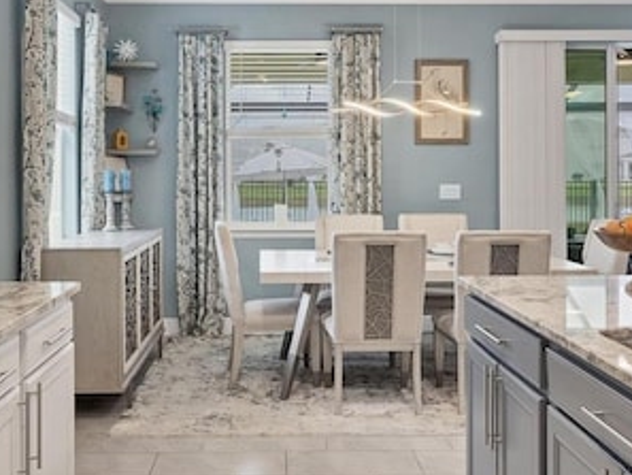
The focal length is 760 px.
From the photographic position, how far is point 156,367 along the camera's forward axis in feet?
16.2

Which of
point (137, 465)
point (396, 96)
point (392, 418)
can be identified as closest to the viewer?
point (137, 465)

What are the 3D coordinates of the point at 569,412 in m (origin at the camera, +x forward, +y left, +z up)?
(1.88, -0.60, -0.41)

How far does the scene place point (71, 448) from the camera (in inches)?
104

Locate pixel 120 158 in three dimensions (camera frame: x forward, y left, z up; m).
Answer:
(5.69, 1.50, 0.60)

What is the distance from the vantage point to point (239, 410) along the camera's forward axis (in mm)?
4098

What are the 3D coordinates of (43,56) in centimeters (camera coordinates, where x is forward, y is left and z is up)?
(370, 138, 91)

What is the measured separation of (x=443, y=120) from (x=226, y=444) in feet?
10.9

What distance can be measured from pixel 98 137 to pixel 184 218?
105 centimetres

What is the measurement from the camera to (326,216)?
5537mm

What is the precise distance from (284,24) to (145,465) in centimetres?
365

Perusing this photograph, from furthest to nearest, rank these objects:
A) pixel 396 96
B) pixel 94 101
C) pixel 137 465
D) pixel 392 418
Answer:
1. pixel 396 96
2. pixel 94 101
3. pixel 392 418
4. pixel 137 465

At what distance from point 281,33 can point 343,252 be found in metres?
2.53

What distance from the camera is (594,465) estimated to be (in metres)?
1.73

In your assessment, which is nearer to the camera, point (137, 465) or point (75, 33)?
point (137, 465)

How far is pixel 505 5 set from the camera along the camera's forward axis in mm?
5902

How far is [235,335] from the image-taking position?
178 inches

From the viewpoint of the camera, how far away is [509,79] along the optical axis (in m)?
5.87

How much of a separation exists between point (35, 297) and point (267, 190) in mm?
3812

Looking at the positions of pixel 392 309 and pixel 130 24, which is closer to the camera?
pixel 392 309

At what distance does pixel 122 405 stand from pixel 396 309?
5.13 feet

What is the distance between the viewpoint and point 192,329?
586 cm
